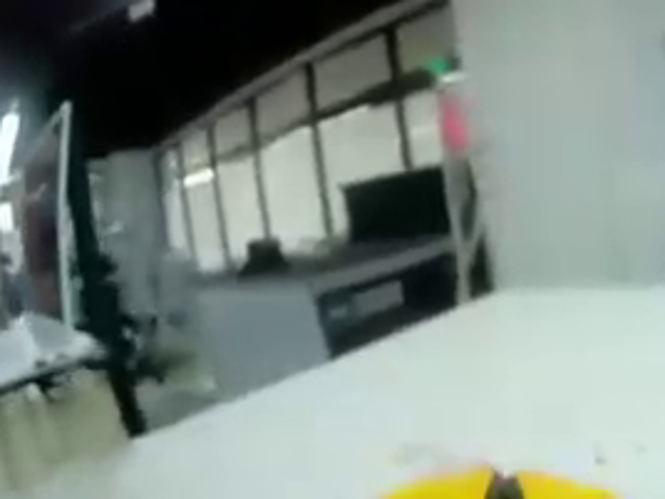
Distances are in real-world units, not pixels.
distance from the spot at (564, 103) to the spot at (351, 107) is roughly 2.01 meters
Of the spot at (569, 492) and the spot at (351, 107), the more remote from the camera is the spot at (351, 107).
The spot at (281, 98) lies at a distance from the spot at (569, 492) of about 4.80 meters.
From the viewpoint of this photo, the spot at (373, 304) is 2.40 meters away.
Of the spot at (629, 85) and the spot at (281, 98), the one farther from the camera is the spot at (281, 98).
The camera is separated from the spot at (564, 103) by 2.48 meters.
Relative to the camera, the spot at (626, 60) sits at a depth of 2.26 meters.
